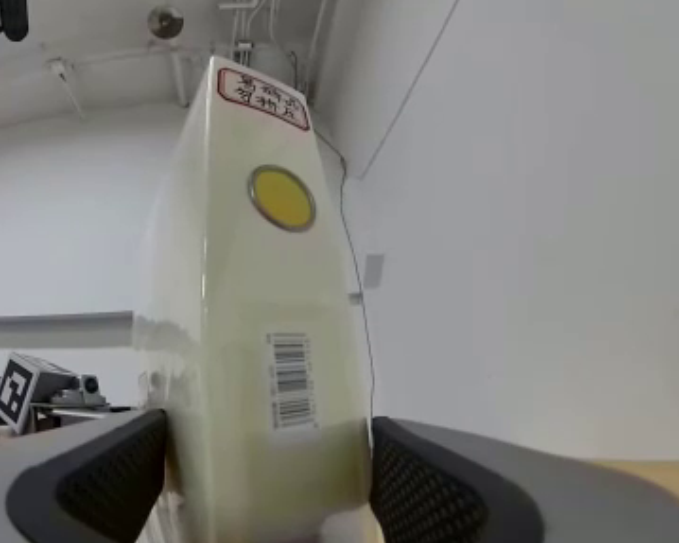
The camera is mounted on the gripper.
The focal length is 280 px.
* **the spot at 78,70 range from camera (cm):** 98
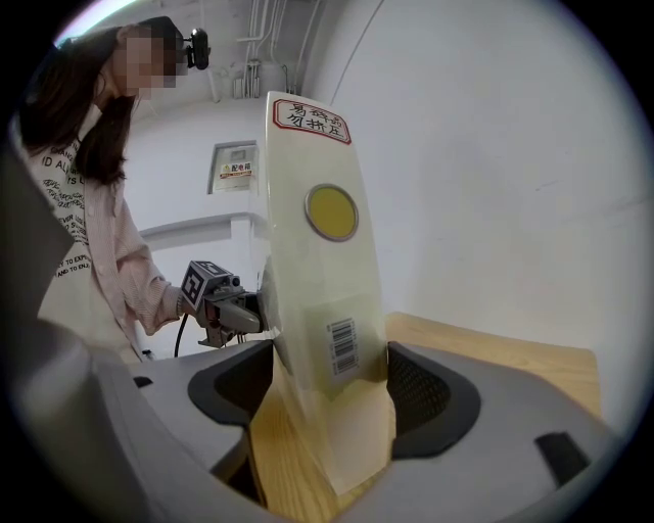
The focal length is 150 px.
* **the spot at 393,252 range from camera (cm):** 53
